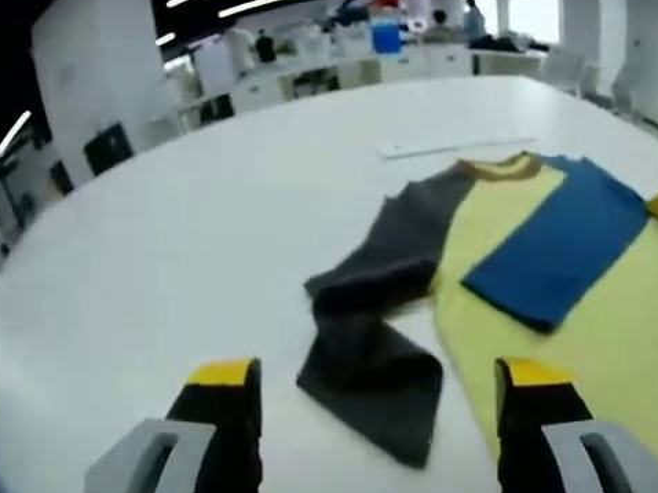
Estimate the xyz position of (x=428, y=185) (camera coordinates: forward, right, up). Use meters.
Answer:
(0.331, 0.118, 0.074)

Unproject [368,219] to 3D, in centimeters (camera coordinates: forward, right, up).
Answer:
(30.9, 4.2, 2.9)

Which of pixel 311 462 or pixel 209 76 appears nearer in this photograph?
pixel 311 462

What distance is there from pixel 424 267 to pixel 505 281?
0.07 m

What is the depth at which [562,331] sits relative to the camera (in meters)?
0.16

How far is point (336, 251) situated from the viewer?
28.3cm

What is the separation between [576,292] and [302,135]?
1.779 feet

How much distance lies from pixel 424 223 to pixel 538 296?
0.13m

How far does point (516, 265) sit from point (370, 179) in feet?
0.72

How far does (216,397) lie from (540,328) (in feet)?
0.68

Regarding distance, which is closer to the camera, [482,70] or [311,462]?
[311,462]

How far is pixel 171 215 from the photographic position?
1.425 ft

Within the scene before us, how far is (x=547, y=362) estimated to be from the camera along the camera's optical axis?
0.15m

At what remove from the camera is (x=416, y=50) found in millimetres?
1885

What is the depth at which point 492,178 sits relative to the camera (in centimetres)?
31.5

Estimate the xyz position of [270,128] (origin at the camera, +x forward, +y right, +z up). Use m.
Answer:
(0.663, -0.150, 0.282)

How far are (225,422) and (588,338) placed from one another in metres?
0.23

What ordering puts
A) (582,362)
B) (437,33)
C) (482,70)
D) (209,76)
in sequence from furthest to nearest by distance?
(437,33) > (482,70) > (209,76) > (582,362)

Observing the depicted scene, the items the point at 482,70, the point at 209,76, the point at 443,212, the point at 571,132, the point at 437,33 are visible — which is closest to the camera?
the point at 443,212

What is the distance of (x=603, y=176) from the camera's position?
10.54 inches

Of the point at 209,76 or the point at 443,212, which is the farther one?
the point at 209,76

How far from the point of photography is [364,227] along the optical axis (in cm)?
30.1

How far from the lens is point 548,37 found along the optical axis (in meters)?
2.77
